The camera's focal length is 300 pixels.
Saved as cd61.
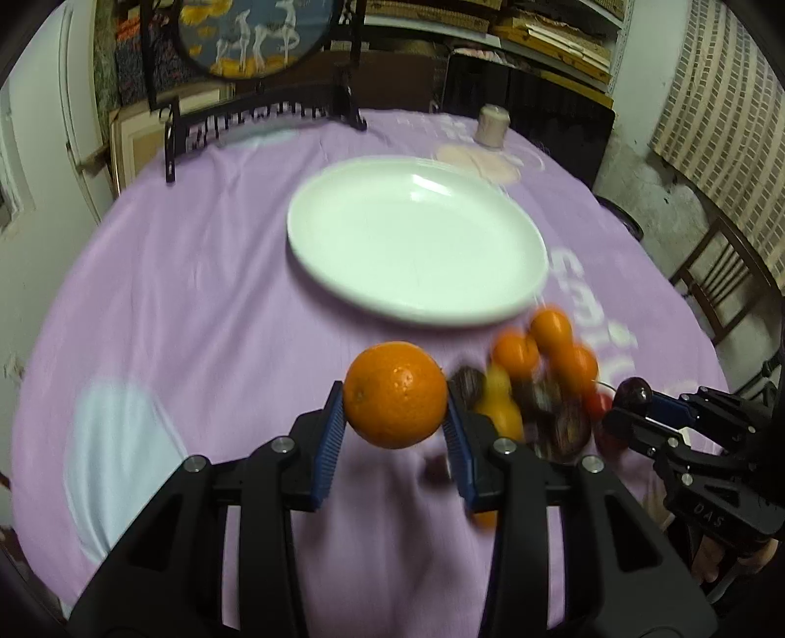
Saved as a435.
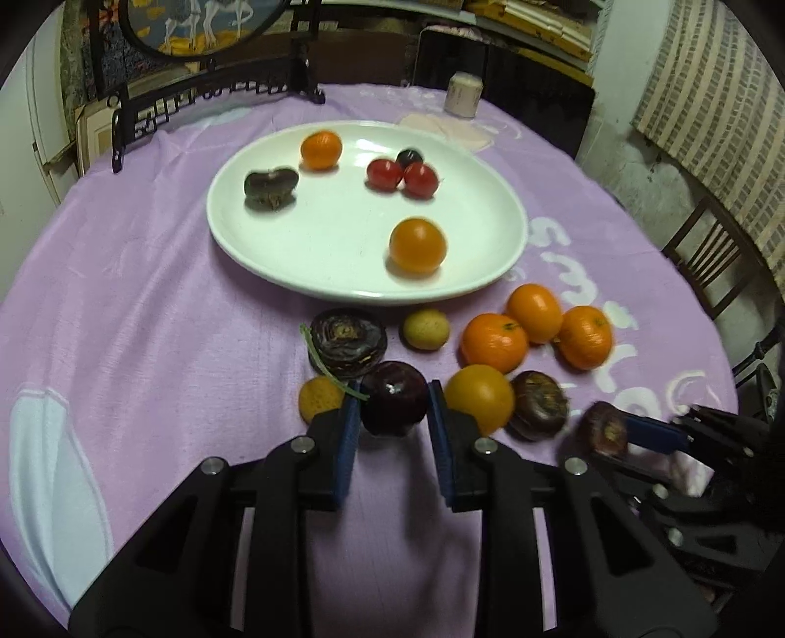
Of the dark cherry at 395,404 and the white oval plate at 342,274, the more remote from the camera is the white oval plate.
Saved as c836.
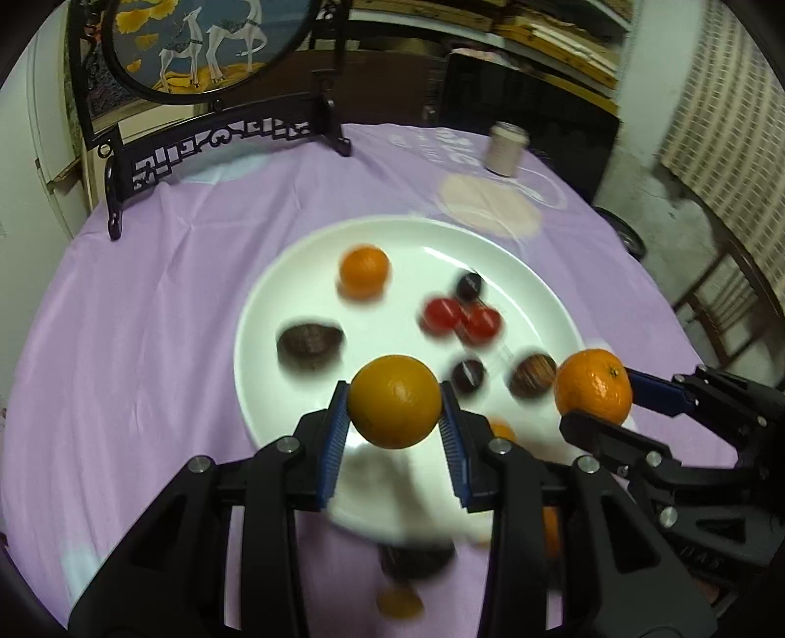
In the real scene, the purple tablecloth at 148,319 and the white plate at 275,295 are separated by 13.2cm, point to point.
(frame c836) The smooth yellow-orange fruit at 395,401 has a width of 3.5cm.
